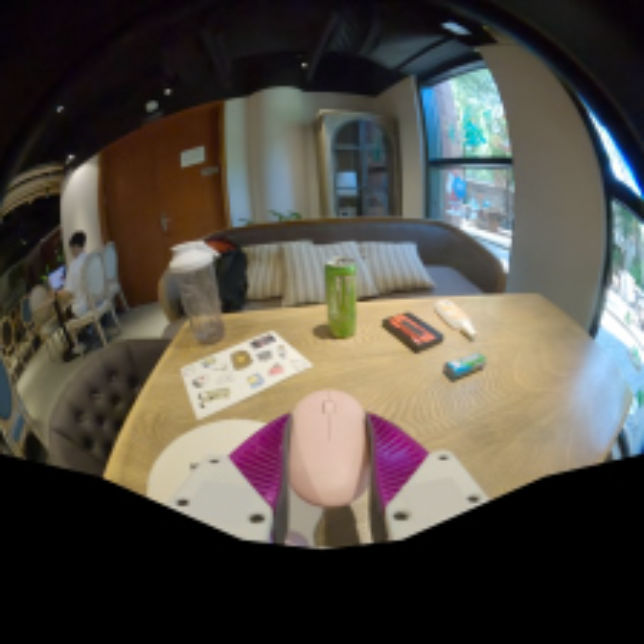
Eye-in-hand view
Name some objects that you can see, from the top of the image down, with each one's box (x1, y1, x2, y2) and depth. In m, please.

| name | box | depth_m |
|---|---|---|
| grey sofa | [158, 218, 506, 322] | 1.351 |
| striped pillow | [282, 242, 380, 308] | 1.260 |
| striped pillow | [359, 242, 434, 293] | 1.247 |
| clear plastic bottle | [170, 242, 224, 345] | 0.414 |
| striped pillow | [242, 242, 313, 299] | 1.339 |
| black backpack | [216, 247, 247, 313] | 1.296 |
| green can | [325, 259, 356, 339] | 0.434 |
| black red cassette tape | [382, 313, 443, 354] | 0.485 |
| sticker sheet | [181, 331, 313, 420] | 0.403 |
| battery | [443, 354, 486, 380] | 0.370 |
| white round placemat | [147, 420, 267, 503] | 0.238 |

